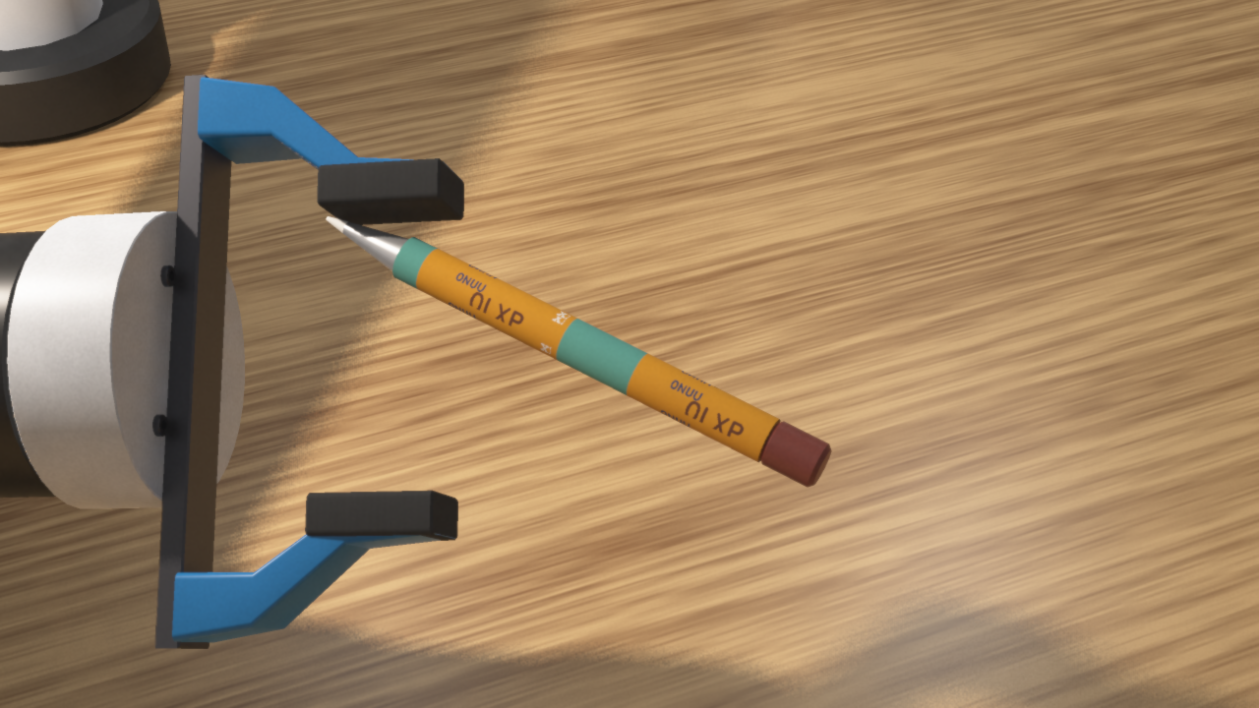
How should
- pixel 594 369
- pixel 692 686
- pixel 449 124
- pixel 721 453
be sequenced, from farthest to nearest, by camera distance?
1. pixel 449 124
2. pixel 721 453
3. pixel 692 686
4. pixel 594 369

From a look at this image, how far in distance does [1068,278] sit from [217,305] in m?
0.353

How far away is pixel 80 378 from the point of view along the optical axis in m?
0.345

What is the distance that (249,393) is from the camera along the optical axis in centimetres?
56.7

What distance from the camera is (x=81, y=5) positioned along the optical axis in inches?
28.14

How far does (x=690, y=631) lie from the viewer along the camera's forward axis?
0.475 m

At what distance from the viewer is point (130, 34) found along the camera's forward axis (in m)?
0.716

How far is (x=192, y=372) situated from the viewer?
1.206 feet

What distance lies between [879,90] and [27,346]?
47.4 centimetres

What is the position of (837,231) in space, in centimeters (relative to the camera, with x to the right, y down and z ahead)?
(8.2, -4.8, 64.5)

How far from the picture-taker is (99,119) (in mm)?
713

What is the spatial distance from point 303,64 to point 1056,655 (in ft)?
1.521

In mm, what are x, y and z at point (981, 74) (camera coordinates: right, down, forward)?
(161, -128, 750)

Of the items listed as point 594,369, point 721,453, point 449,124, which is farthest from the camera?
point 449,124

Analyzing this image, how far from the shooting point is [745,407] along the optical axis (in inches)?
13.66

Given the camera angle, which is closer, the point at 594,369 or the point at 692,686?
the point at 594,369

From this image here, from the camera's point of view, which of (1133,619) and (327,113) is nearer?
(1133,619)

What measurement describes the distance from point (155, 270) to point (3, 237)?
39mm

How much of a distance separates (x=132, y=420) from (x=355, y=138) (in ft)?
1.228

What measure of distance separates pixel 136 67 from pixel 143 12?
0.098 feet

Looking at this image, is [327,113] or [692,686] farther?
[327,113]

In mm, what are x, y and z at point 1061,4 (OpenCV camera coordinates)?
(214, -173, 809)

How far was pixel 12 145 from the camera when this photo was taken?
0.707 meters
